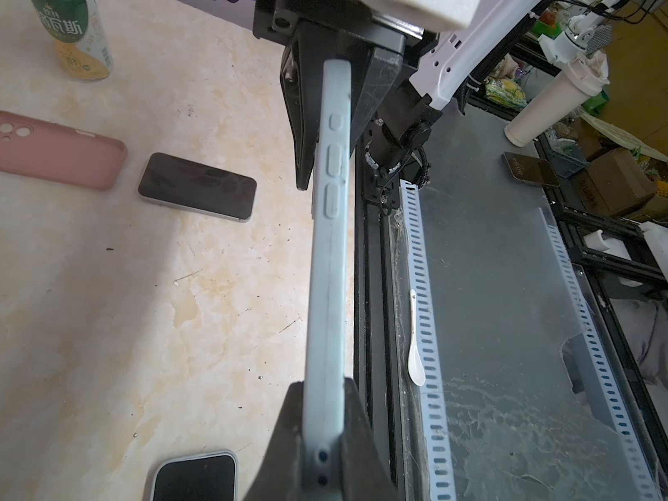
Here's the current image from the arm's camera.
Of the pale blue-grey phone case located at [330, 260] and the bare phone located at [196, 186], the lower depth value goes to the pale blue-grey phone case.
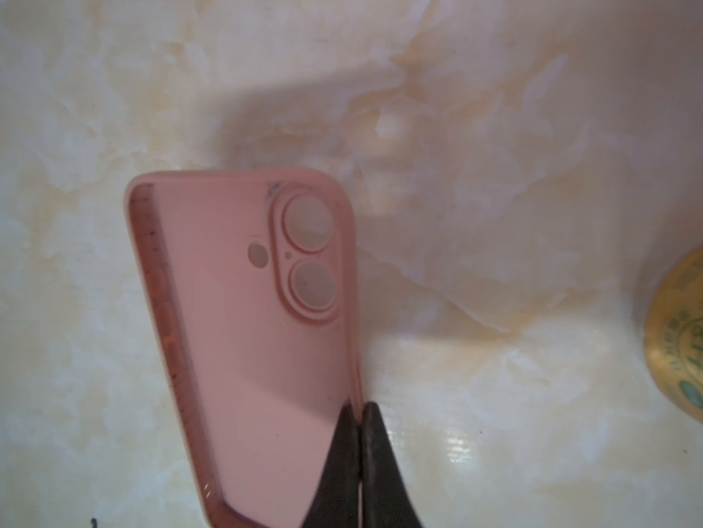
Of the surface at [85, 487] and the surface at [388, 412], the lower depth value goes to the surface at [388, 412].
